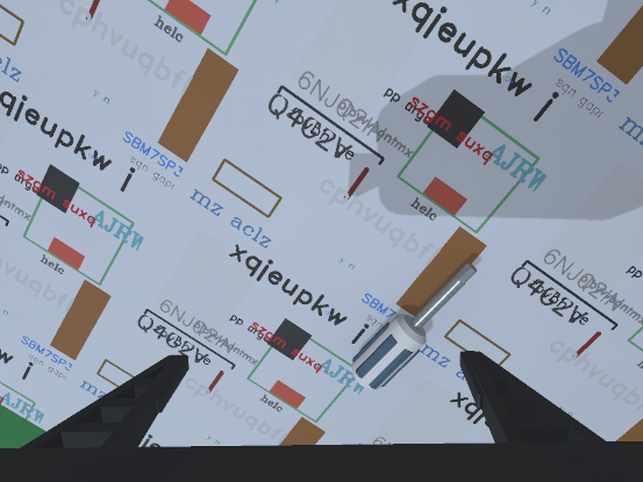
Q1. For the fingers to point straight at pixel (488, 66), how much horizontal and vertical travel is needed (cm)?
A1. 7.5 cm to the right / 9.3 cm up

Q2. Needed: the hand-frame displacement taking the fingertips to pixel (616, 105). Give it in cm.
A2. 13.8 cm to the right / 7.5 cm up / 11.2 cm forward

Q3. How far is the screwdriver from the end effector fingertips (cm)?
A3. 12.3 cm

